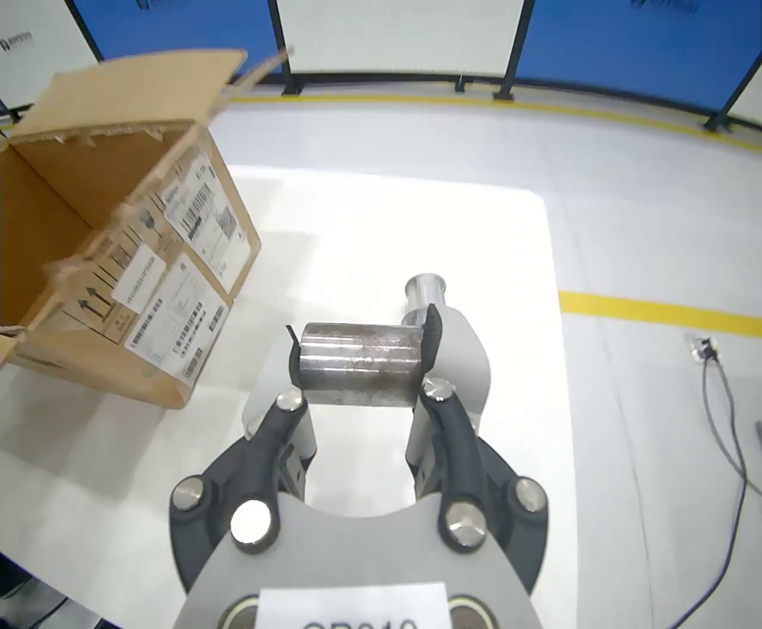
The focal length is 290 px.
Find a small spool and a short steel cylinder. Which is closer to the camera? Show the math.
Small spool: pixel (426, 289), depth ~ 29.3 cm
Short steel cylinder: pixel (358, 371), depth ~ 11.1 cm
Comparison: 11.1 < 29.3
Answer: short steel cylinder
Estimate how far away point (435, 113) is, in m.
1.897
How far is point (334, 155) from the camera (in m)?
1.679
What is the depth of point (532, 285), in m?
0.346
